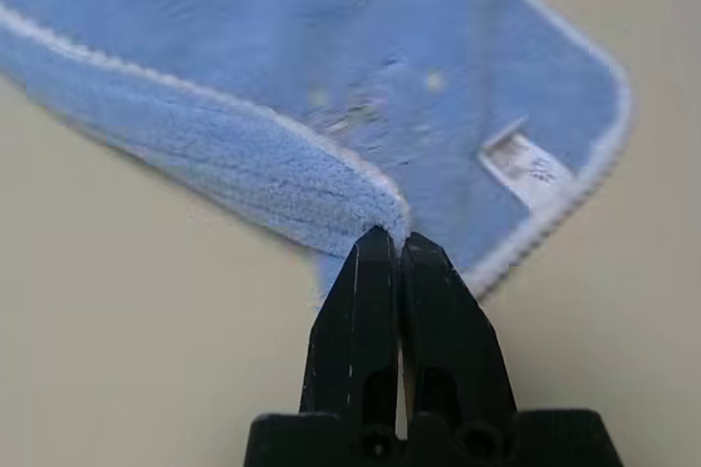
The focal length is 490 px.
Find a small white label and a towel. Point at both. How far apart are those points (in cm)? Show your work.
Small white label: at (521, 167), depth ≈ 18.1 cm
Towel: at (332, 68), depth ≈ 17.9 cm
Difference in the image plane ≈ 7.9 cm
Depth difference = 18.1 - 17.9 = 0.2 cm
Straight-line distance = √(difference in the image plane² + depth difference²) = √(7.9² + 0.2²) = 7.9 cm
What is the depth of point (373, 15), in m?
0.192
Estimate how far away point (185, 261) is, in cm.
15.5
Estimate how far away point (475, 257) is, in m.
0.160
